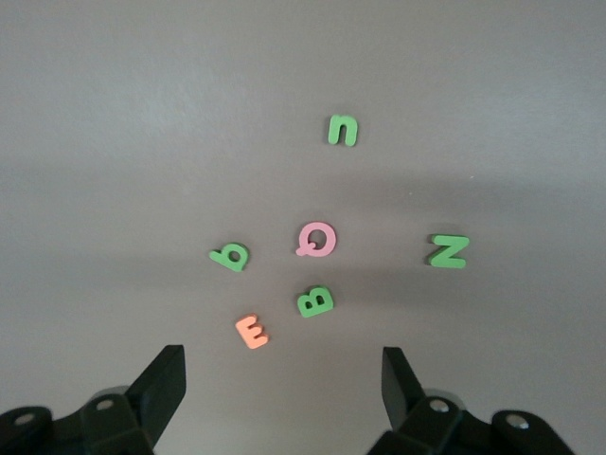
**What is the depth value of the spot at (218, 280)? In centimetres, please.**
~35.0 centimetres.

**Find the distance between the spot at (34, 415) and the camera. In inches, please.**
~3.9 inches.

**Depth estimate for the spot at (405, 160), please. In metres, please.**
~0.322 metres.

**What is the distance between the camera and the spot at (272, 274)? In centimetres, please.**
~34.7 centimetres.

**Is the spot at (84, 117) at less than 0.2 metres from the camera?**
No.

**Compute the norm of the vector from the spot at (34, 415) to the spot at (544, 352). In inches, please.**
~16.2 inches.

